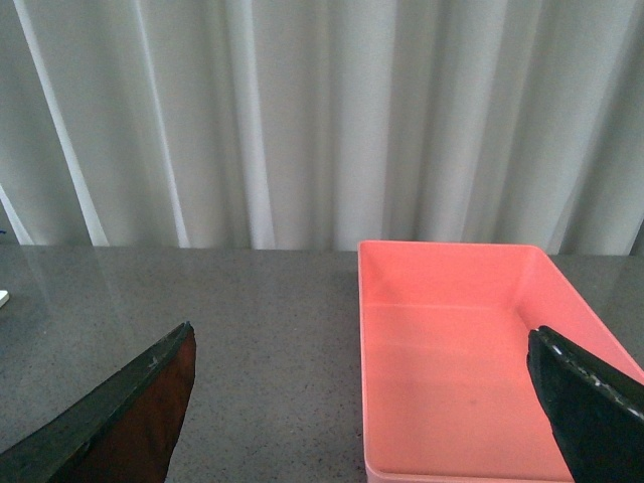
The bin @ (453,351) from the surface at (551,40), distance? Between the bin @ (453,351) and the surface at (551,40), the distance is 0.458 meters.
How far from the camera would you say the bin @ (453,351) is? Measured from the camera, the bin @ (453,351) is 0.496 meters away.
How far are the surface at (434,158) and the surface at (296,237) from each other? The surface at (434,158) and the surface at (296,237) are 0.275 meters apart.
The surface at (617,436) is how far from the surface at (5,250)? The Euclidean distance from the surface at (5,250) to the surface at (617,436) measures 0.923 meters.
Looking at this photo, is the surface at (551,40) or the surface at (5,250) farther from where the picture was taken? Of the surface at (551,40) and the surface at (5,250), the camera is farther from the surface at (5,250).
Checking: how far is the surface at (617,436) from my camera right now? The distance from the camera to the surface at (617,436) is 0.073 meters.
What depth does the camera see the surface at (296,237) at? The scene depth at the surface at (296,237) is 0.731 meters.
Judging by depth only, is the surface at (231,123) nearer to the viewer than the surface at (94,428)? Nope.
